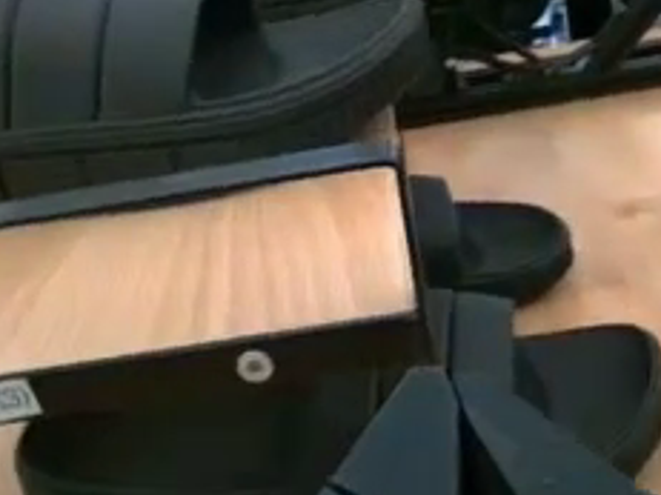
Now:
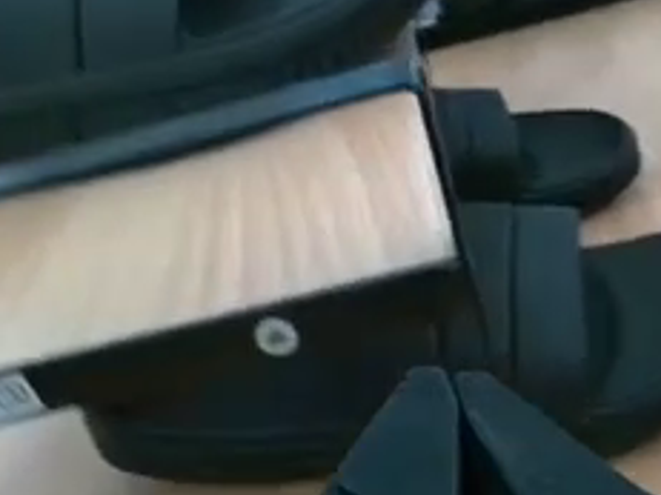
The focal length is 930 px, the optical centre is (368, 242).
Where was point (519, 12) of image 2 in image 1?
[466, 105]
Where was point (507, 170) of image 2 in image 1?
[449, 256]
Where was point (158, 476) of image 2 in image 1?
out of view
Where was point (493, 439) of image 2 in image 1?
on the gripper
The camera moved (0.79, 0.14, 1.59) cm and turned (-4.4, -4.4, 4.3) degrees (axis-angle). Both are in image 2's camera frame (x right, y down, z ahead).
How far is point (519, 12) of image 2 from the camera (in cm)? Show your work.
Same point in image 1: (466, 105)
Lens distortion: small
With the camera's turn undone = (466, 105) rotated by (4.4, 4.4, -4.3) degrees = (527, 19)
Shift in x = 527 - 519 = 8 px, too small to triangulate
Depth: about 72.4 cm
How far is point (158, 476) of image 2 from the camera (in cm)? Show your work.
Same point in image 1: out of view, so can't triangulate
Depth: about 35.8 cm
